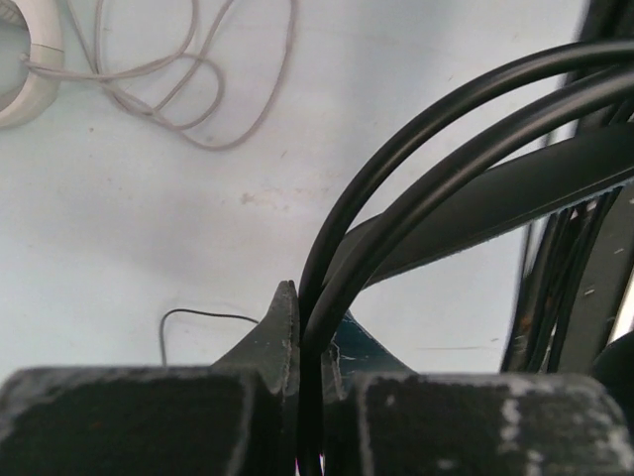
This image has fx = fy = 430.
- Estimate the real-world distance between the surface at column 287, row 97 and the surface at column 405, row 27. Report lengths in centimeters. Roughly is fine.
= 12
- Range to the surface at column 405, row 27, in centimeters? Roughly is fine.
= 38
- What's the distance from my viewpoint to the surface at column 20, row 30, in centimeters? Roughly is fine.
= 46
- What is the depth value of the surface at column 287, row 97, in centimeters? Roughly is fine.
= 41
- Work out how far the surface at column 20, row 30 is from the surface at column 44, row 151. Report lengths in centimeters. Roughly is fine.
= 14
- Quick one: depth of the surface at column 176, row 275, in centimeters? Roughly is fine.
= 43
- Measured from the camera, is the surface at column 44, row 151 farther than the surface at column 578, row 325? (Y/N)
= Y
